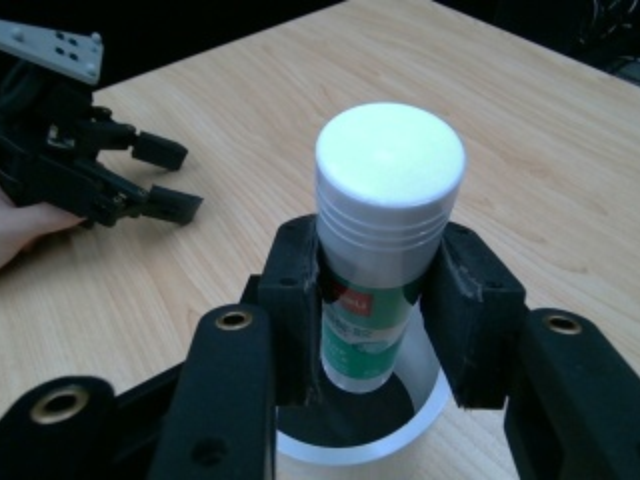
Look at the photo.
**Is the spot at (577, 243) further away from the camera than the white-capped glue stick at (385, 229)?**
yes

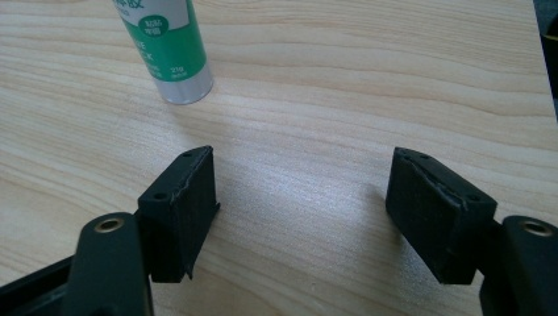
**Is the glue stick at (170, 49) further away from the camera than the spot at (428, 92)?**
no

